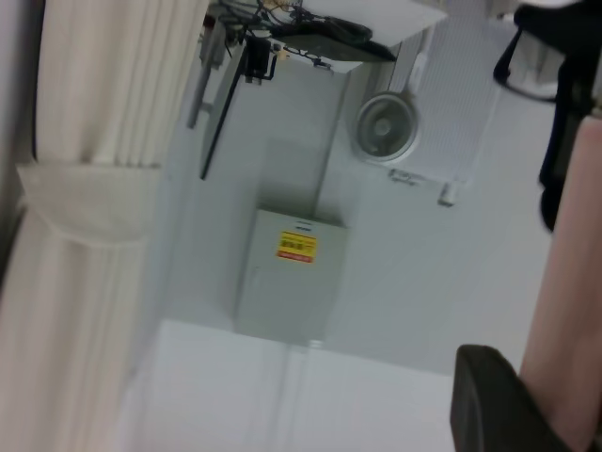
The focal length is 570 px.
distance from camera to the surface at [196, 210]: 2.95 meters.
estimated 3D distance, the surface at [257, 250] to the surface at [196, 210]: 0.38 meters.
camera range to the surface at [359, 86]: 2.89 meters.
the surface at [342, 203] observed depth: 2.99 meters.
the surface at [257, 250] distance to camera: 2.98 meters.
